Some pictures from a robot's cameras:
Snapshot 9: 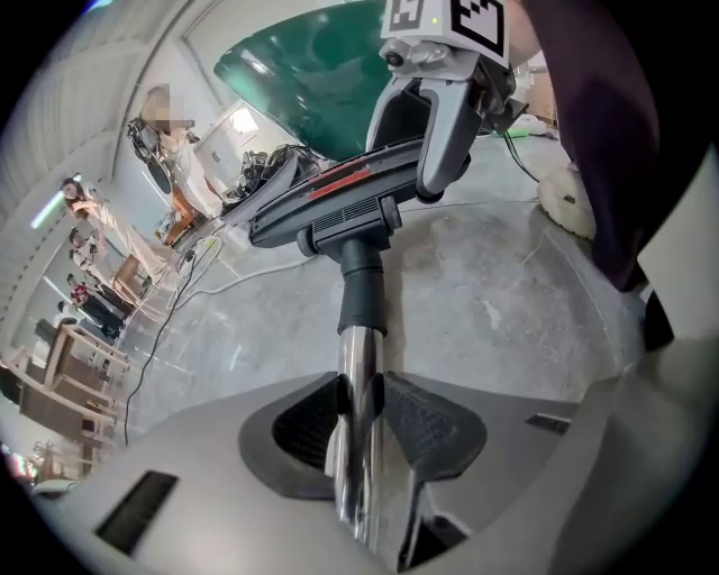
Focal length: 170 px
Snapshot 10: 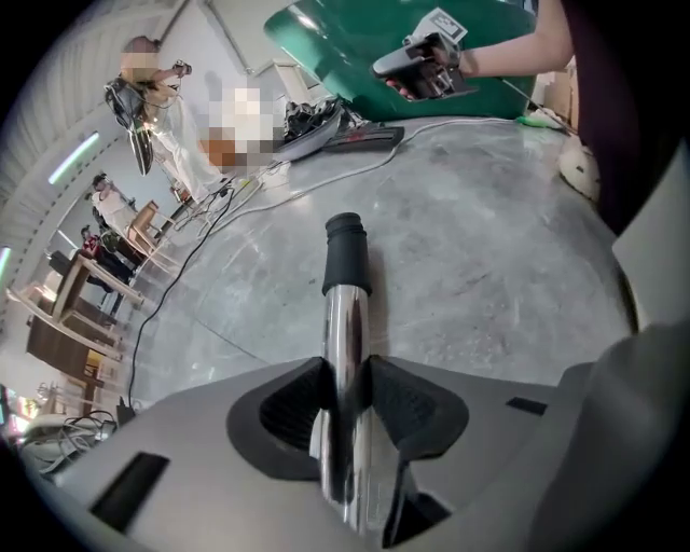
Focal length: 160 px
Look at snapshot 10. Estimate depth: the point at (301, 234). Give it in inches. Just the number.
10
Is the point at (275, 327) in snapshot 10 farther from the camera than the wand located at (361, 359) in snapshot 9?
yes
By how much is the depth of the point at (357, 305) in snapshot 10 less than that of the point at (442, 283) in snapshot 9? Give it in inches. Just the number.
2
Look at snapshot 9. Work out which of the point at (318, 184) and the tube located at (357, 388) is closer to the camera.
tube located at (357, 388)
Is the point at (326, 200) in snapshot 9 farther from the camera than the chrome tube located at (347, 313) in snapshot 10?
yes
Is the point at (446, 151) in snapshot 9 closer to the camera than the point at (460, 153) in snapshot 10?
yes
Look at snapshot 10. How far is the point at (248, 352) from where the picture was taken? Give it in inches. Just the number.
6
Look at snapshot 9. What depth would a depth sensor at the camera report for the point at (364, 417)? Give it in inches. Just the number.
4
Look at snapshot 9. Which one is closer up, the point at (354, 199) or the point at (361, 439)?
point at (361, 439)
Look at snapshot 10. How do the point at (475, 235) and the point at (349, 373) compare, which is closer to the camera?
point at (349, 373)
